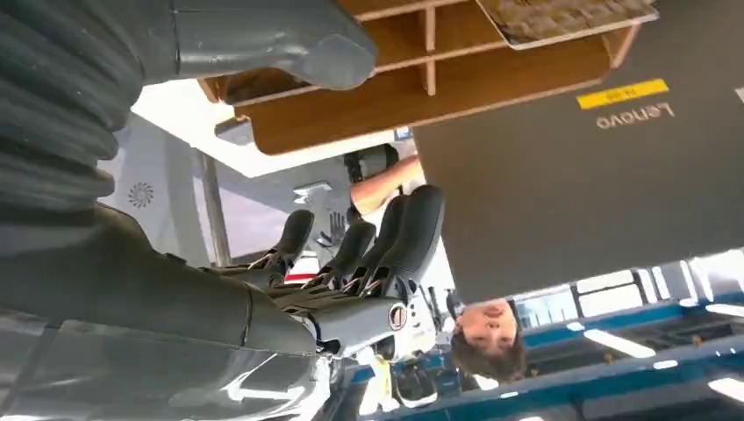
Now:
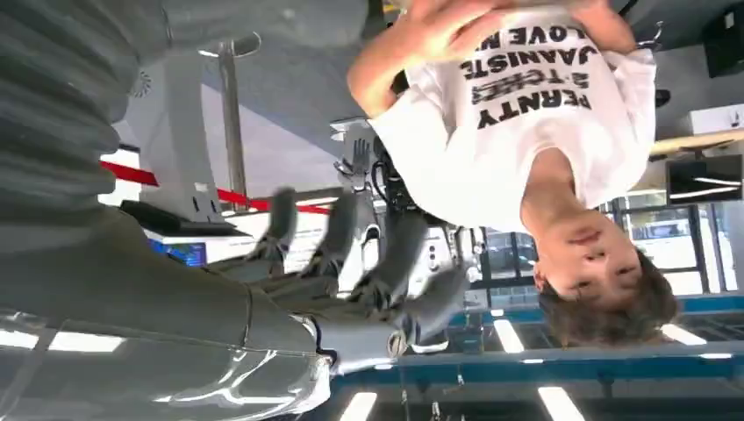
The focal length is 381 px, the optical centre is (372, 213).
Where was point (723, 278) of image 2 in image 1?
[657, 289]
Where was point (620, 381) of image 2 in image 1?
[589, 401]
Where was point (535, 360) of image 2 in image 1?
[510, 393]
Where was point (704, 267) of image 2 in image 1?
[641, 284]
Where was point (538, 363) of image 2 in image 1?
[514, 396]
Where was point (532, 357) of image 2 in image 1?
[507, 391]
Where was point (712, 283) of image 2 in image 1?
[649, 295]
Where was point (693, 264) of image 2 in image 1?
[631, 280]
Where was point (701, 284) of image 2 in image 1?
[640, 297]
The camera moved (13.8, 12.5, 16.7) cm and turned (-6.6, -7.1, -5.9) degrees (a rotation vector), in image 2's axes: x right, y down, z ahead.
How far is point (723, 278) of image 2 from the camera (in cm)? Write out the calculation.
Match in image 1: (657, 289)
Lens distortion: small
Corrected for the turn = (657, 289) rotated by (6.6, 7.1, 5.9) degrees = (723, 284)
Disparity in y = 284 − 278 = 6 px, too small to triangulate
Depth by eye ≈ 480.0 cm
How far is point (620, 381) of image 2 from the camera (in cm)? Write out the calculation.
Match in image 1: (589, 401)
Lens distortion: small
Corrected for the turn = (589, 401) rotated by (6.6, 7.1, 5.9) degrees = (623, 385)
Disparity in y = 385 − 381 = 4 px, too small to triangulate
Depth by eye ≈ 359.9 cm
